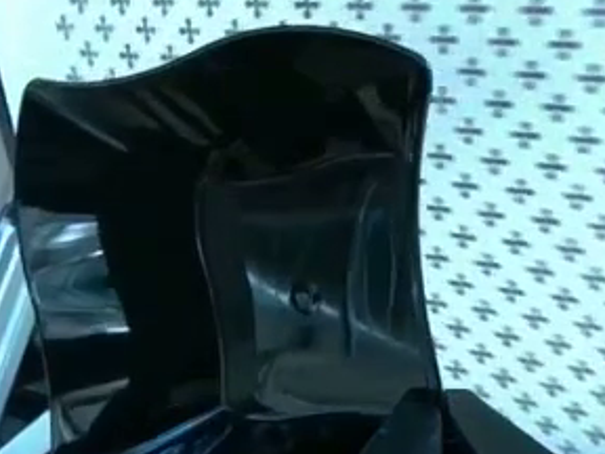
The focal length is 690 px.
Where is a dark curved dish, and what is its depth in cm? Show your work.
Pixel: (217, 169)
Opposite edges: (35, 298), (421, 287)
Size in pixels = √((421 − 35)² + (298 − 287)²) = 386 px
Real size ≈ 7.8 cm
Distance from the camera = focal length × real size / size in pixels = 690 × 7.8 / 386 = 13.9 cm
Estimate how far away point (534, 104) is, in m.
0.18
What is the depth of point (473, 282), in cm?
21.3
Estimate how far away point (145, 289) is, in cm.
14.3
